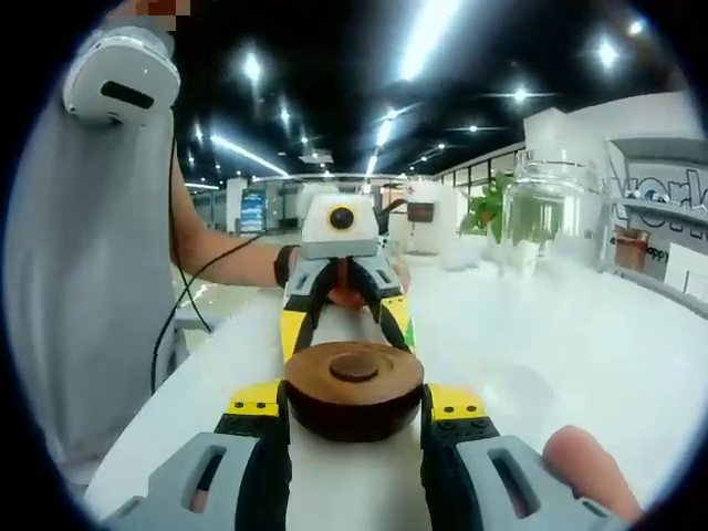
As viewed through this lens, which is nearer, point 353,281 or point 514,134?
point 353,281

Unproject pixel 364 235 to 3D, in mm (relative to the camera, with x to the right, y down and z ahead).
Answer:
(1, -37, 225)

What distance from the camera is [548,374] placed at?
5.69 inches

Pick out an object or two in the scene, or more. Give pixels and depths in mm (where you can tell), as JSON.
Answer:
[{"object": "white table", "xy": [575, 343]}, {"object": "clear glass can", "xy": [554, 205]}, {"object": "round brown wooden lid", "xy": [354, 387], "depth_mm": 94}, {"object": "grey shirt", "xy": [99, 277]}]

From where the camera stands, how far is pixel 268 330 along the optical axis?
0.223 m

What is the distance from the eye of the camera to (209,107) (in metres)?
2.308

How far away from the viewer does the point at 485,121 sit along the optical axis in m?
2.966

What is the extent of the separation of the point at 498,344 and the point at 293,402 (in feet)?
0.668

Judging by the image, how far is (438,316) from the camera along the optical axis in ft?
0.894

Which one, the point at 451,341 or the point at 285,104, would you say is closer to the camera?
the point at 451,341

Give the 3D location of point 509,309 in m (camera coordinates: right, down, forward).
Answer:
(0.213, 0.053, 0.293)

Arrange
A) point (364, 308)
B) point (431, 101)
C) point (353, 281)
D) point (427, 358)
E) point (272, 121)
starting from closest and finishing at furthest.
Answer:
1. point (427, 358)
2. point (353, 281)
3. point (364, 308)
4. point (431, 101)
5. point (272, 121)

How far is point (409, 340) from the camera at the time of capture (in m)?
0.158

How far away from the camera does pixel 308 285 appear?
19.9cm

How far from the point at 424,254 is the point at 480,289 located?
0.235 meters

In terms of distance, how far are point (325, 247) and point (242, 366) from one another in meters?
0.134

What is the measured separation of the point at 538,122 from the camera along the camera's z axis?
2.033 meters

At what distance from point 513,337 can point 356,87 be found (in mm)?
3483
